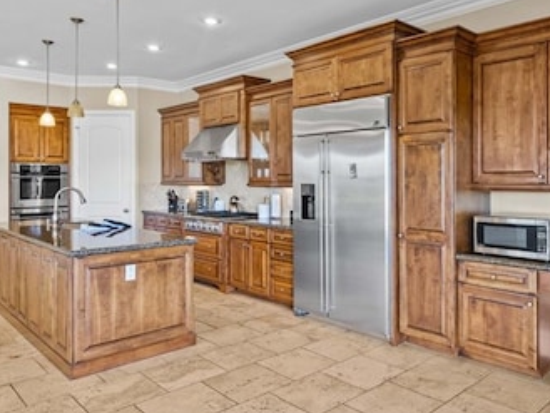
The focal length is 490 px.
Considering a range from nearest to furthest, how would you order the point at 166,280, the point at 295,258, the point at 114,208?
the point at 166,280, the point at 295,258, the point at 114,208

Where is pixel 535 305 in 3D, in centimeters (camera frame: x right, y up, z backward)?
(179, -68, -323)

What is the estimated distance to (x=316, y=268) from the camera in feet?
15.4

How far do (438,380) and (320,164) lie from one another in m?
2.13

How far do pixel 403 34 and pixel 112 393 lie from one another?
11.3ft

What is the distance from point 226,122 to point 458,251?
146 inches

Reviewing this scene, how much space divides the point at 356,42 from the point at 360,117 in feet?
2.19

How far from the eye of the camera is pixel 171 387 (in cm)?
348

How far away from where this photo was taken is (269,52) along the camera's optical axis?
609 cm

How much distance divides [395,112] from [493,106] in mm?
783

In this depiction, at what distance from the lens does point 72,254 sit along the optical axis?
357cm

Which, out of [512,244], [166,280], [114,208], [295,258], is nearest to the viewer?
[512,244]

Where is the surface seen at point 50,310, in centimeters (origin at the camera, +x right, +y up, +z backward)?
(-168, -78, -403)

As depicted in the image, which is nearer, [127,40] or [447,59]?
[447,59]

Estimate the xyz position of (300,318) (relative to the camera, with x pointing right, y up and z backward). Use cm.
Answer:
(27, -110, -494)

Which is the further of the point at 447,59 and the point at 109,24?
the point at 109,24

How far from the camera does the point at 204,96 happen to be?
22.3ft

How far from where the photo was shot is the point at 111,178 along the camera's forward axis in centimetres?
787

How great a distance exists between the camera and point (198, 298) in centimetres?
587

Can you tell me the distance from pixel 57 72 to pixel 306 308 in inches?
207

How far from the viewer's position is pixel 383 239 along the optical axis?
4071mm

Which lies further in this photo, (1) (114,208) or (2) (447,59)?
(1) (114,208)

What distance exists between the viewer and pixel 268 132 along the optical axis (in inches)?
229
